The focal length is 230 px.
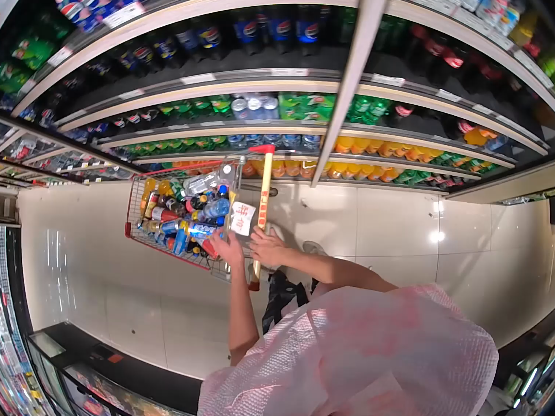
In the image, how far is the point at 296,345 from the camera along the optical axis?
1.035ft

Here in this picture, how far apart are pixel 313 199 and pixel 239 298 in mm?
1231

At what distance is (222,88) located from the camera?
1.843 ft

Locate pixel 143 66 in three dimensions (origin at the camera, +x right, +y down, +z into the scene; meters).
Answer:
(-0.421, -0.466, 0.526)

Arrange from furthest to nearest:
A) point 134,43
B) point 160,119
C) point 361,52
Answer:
point 160,119
point 134,43
point 361,52

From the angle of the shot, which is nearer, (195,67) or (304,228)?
(195,67)

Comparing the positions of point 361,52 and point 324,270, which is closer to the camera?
point 361,52

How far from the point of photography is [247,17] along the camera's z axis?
16.56 inches

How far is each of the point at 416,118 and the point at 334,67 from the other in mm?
491

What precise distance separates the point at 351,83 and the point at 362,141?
654 mm

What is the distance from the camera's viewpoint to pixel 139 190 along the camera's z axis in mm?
1155

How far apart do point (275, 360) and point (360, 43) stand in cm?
55.1

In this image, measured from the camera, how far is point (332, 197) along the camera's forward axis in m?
1.670

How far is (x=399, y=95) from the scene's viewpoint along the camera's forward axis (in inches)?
20.09

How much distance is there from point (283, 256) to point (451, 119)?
0.930 metres

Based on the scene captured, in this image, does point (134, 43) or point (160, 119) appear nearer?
point (134, 43)

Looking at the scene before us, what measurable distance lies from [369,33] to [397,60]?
14.77 inches

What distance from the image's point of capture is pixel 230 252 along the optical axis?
26.61 inches

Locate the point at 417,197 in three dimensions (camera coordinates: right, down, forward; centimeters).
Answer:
(115.6, -9.3, 158.7)

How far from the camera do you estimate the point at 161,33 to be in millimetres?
417

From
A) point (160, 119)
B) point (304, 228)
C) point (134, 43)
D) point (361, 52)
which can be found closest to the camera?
point (361, 52)

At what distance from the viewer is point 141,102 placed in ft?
2.134

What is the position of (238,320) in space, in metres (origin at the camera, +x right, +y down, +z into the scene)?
(-0.100, 0.297, 0.533)
